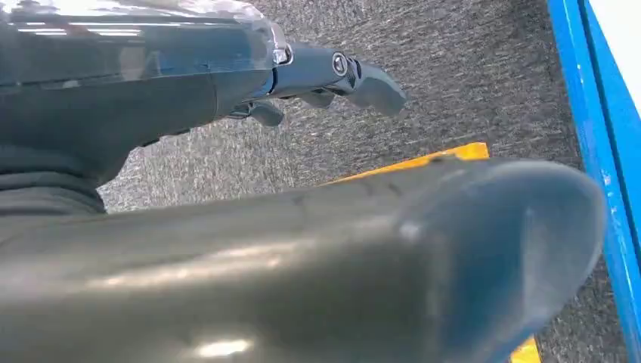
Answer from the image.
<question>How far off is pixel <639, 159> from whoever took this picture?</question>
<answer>24.3 cm</answer>
